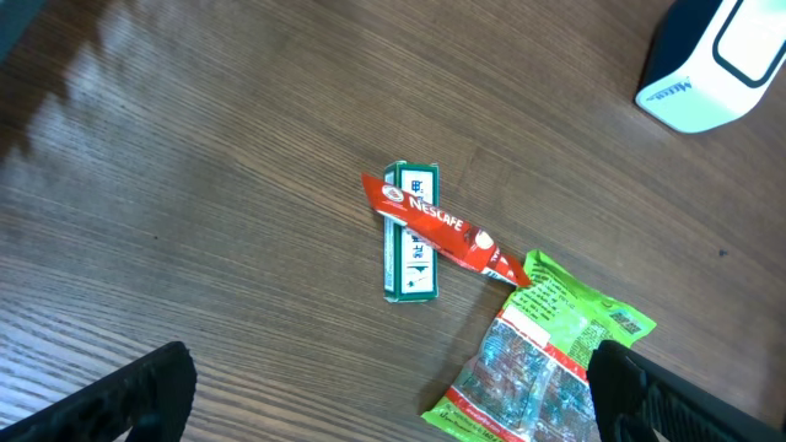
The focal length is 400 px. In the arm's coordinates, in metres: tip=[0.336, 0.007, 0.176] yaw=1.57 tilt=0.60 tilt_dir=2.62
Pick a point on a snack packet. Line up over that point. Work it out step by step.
Snack packet: at (517, 398)
Spot straight below the gripper: (302, 285)
Offset right in the image ≈ 0.163 m
Offset up in the image ≈ -0.089 m
Image right, in the arm's axes = (cos(yaw), sin(yaw)) = (cos(1.57), sin(1.57)) = (0.001, 1.000)
Image up, in the arm's axes = (-sin(yaw), cos(yaw)) = (-1.000, 0.001)
Move = offset right * image right + offset up * image up = 0.163 * (0.001, 1.000) + (-0.089) * (-1.000, 0.001) = (0.089, 0.163) m
Goal = tip + move = (0.336, 0.007) + (0.089, 0.163) = (0.425, 0.170) m
Distance to move = sqrt(0.089^2 + 0.163^2) = 0.186 m
Lined up to begin with (within 0.02 m)? 0.186 >= 0.02, so no
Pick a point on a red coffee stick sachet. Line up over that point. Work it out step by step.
Red coffee stick sachet: at (451, 235)
Spot straight below the gripper: (302, 285)
Offset right in the image ≈ 0.098 m
Offset up in the image ≈ 0.036 m
Image right, in the arm's axes = (cos(yaw), sin(yaw)) = (cos(1.57), sin(1.57)) = (0.001, 1.000)
Image up, in the arm's axes = (-sin(yaw), cos(yaw)) = (-1.000, 0.001)
Move = offset right * image right + offset up * image up = 0.098 * (0.001, 1.000) + 0.036 * (-1.000, 0.001) = (-0.036, 0.098) m
Goal = tip + move = (0.336, 0.007) + (-0.036, 0.098) = (0.300, 0.105) m
Distance to move = sqrt((-0.036)^2 + 0.098^2) = 0.104 m
Lined up to begin with (within 0.02 m)? 0.104 >= 0.02, so no
